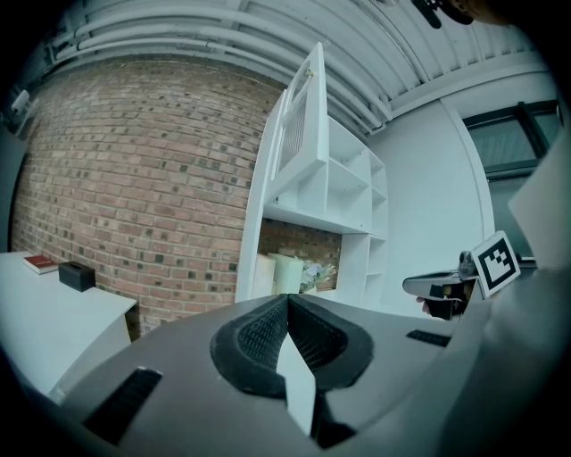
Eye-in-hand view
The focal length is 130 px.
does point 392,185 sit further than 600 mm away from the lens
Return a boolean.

True

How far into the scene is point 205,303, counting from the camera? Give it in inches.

About 23.2 in.

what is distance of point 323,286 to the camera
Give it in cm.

About 95.7 cm.

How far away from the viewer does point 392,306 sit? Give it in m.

About 0.832 m.

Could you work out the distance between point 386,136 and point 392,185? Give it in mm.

About 676 mm.

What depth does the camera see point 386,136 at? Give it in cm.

About 121.8 cm.

